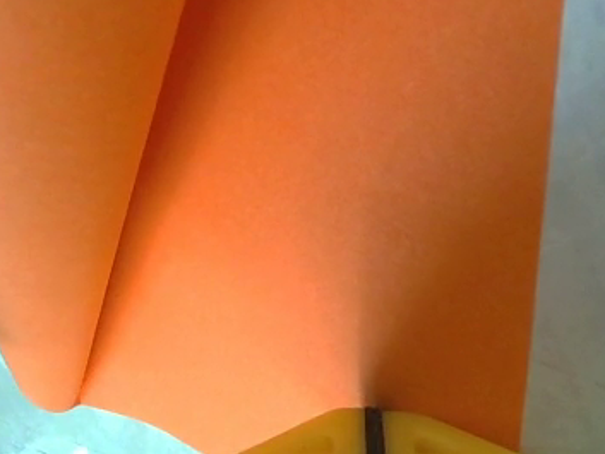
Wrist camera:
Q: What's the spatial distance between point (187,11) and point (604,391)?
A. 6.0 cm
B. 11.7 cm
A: A
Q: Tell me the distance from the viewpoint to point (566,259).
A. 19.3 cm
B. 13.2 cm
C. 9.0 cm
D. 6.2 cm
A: D
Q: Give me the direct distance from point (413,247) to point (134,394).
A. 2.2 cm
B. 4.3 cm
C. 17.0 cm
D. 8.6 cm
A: D
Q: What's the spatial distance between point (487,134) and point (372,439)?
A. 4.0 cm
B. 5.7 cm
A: A
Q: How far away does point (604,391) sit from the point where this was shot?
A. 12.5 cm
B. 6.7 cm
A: B
